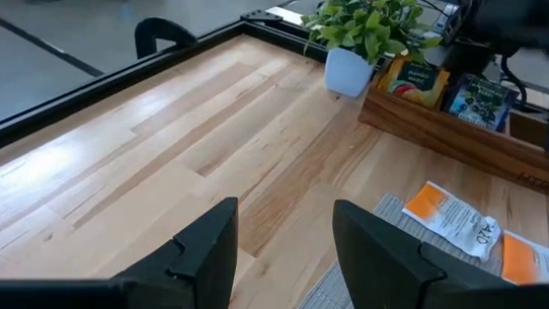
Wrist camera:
far object the white-and-orange paper tea sachets seen at (451,217) vs the brown wooden tray seen at (463,140) = The brown wooden tray.
the packets seen at (479,99) observed depth = 39.7 centimetres.
point (337,278) observed depth = 26.4 centimetres.
depth at point (318,108) = 45.2 centimetres.
camera depth of point (489,86) = 39.7 centimetres.
shallower of point (340,196) and point (437,40) = Point (340,196).
depth diff point (97,48) - point (163,155) = 200.9 centimetres.
point (97,48)–the brown wooden tray seen at (463,140) distance = 259.4 centimetres.
